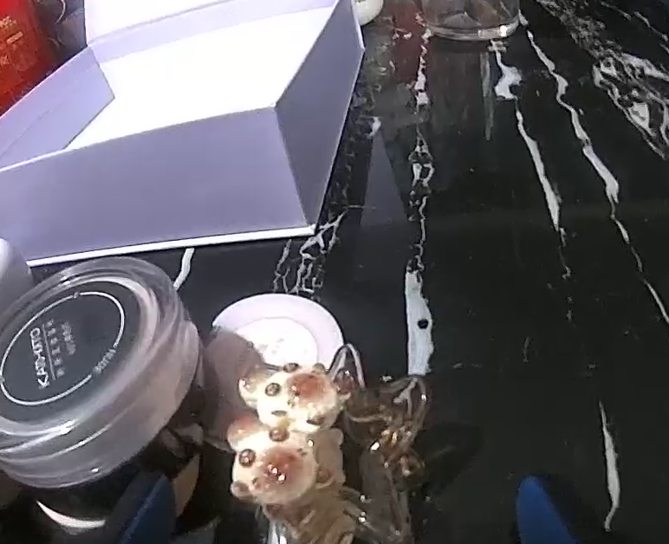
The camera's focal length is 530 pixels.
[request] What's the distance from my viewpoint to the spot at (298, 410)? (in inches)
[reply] Looks like 4.2 in.
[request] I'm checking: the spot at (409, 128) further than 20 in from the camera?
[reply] Nope.
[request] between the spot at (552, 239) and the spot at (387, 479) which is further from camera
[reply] The spot at (552, 239) lies farther out.
